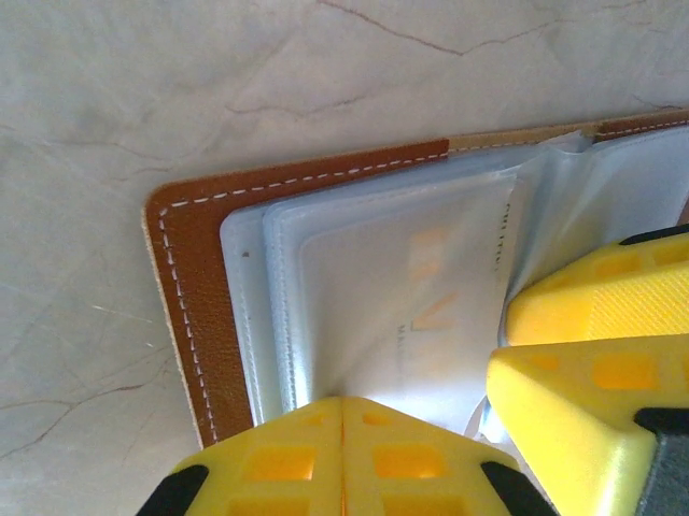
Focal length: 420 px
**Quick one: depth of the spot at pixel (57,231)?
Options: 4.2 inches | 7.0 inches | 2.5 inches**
2.5 inches

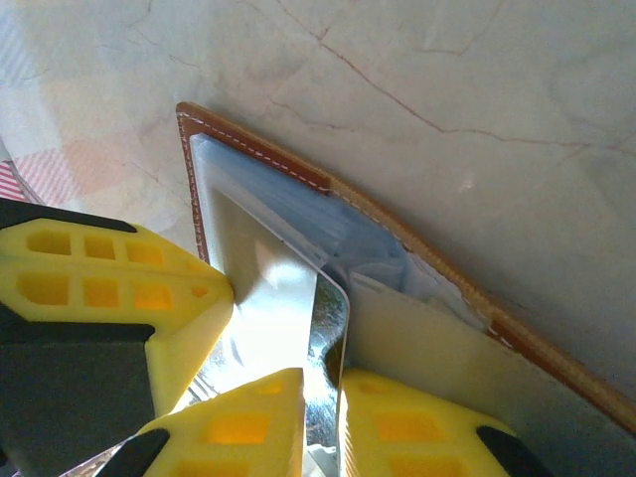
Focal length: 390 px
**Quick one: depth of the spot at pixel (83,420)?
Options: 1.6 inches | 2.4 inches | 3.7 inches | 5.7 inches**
3.7 inches

